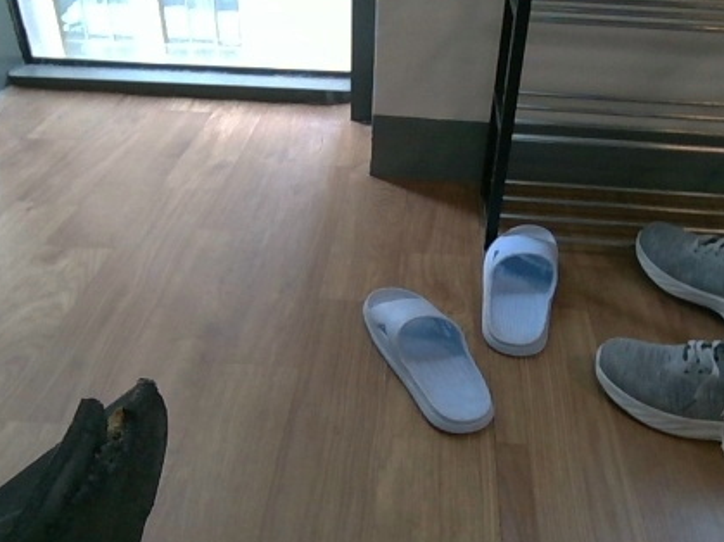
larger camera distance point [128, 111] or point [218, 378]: point [128, 111]
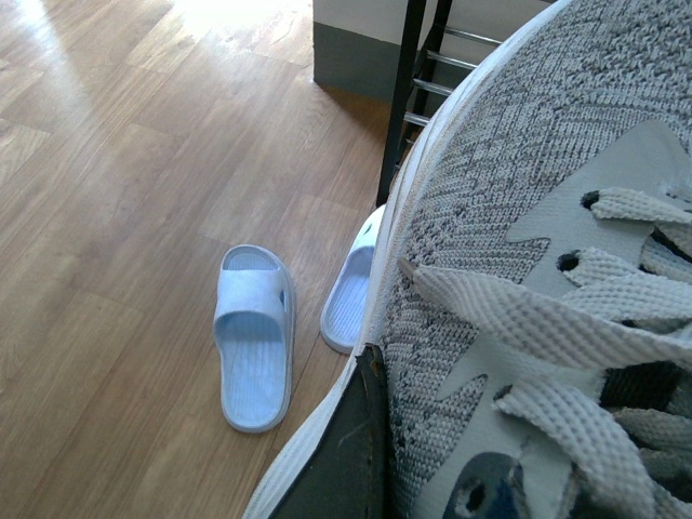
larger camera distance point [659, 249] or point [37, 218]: point [37, 218]
